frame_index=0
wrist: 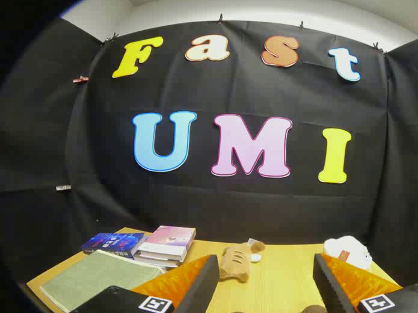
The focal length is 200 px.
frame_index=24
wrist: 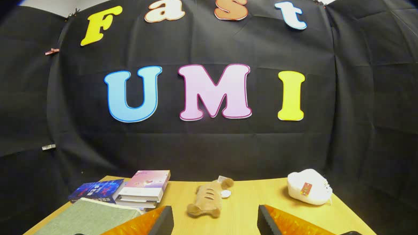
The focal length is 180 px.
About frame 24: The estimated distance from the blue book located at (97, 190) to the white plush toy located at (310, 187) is 0.838 m.
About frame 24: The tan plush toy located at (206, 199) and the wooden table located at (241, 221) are 0.146 m apart.
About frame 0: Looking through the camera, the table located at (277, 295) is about 0.387 m away.
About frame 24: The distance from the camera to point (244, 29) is 0.849 m.
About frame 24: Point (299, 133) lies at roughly 0.885 m from the camera.
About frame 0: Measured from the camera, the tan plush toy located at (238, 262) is 0.523 m away.
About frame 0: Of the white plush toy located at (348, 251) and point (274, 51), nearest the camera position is the white plush toy located at (348, 251).
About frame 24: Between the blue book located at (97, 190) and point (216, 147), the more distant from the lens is point (216, 147).
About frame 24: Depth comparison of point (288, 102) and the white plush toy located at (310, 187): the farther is point (288, 102).
